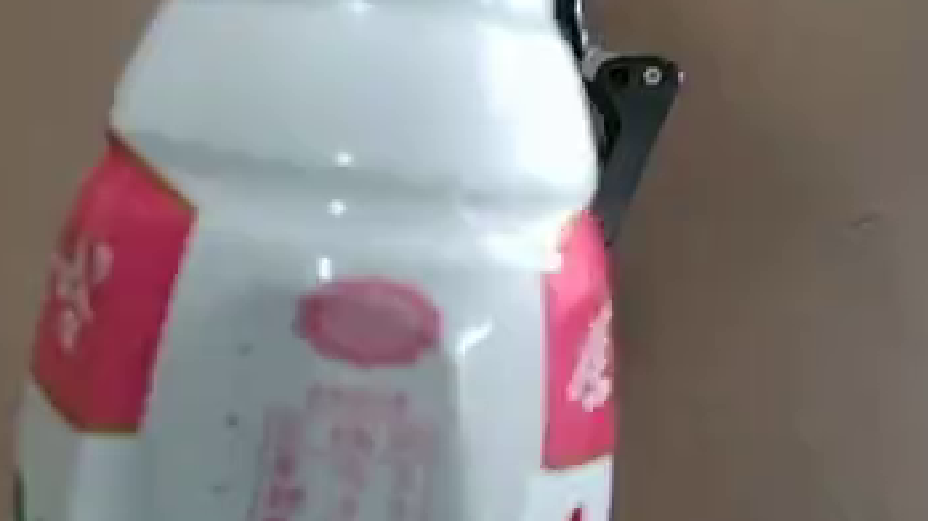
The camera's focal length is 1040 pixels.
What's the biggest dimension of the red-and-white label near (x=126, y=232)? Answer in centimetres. 2.3 centimetres
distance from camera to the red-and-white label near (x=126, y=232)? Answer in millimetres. 87 millimetres
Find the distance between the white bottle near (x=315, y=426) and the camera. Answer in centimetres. 8.5 centimetres
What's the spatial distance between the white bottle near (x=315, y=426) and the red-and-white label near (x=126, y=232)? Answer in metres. 0.023 metres
